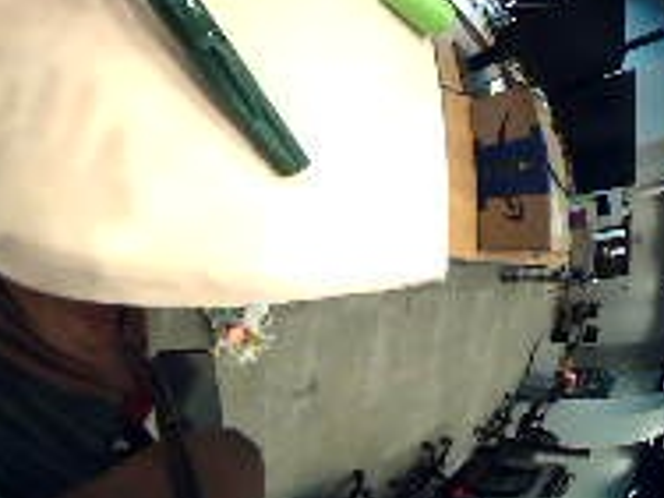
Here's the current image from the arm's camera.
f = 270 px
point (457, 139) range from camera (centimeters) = 53.5
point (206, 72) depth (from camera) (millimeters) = 155
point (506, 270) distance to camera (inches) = 96.1
